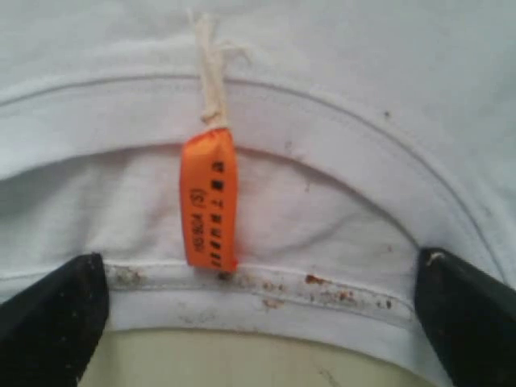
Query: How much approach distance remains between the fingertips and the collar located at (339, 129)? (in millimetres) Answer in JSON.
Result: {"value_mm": 11}
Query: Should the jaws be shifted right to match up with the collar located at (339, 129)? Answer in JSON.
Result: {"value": true}
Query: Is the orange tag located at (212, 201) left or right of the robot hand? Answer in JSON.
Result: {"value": "left"}
